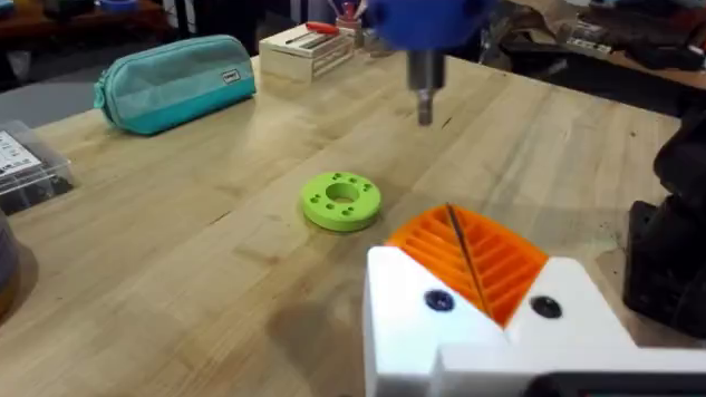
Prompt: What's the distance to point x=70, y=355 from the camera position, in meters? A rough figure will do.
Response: 0.29 meters

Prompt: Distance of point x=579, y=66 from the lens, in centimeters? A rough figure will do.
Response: 140 centimeters

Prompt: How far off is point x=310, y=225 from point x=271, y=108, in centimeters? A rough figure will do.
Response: 28 centimeters

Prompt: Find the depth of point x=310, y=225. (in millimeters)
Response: 430 millimeters

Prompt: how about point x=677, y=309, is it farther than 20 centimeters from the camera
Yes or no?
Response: Yes

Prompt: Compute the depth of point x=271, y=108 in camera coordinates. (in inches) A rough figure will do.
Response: 25 inches

